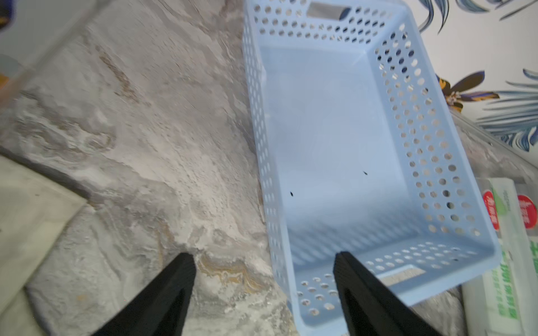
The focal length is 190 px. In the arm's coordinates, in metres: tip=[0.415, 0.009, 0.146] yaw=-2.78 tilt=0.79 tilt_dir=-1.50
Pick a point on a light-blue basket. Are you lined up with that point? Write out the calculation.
Light-blue basket: at (370, 189)
Where the gripper would land if it went straight down: (233, 237)
Offset right in the picture ~ 0.200 m
Offset up in the picture ~ 0.057 m
Picture right, in the arm's axes = (cos(yaw), sin(yaw)) = (cos(-2.78), sin(-2.78)) = (-0.935, -0.354)
Picture up, in the arm's axes = (-sin(yaw), cos(yaw)) = (0.354, -0.935)
Move = offset right * picture right + offset up * picture up = 0.200 * (-0.935, -0.354) + 0.057 * (0.354, -0.935) = (-0.167, -0.124) m
New position = tip + move = (0.415, 0.009) + (-0.167, -0.124) = (0.248, -0.115) m
Length of the move = sqrt((-0.167)**2 + (-0.124)**2) = 0.208 m
Lined up (within 0.02 m)? 0.208 >= 0.02, so no
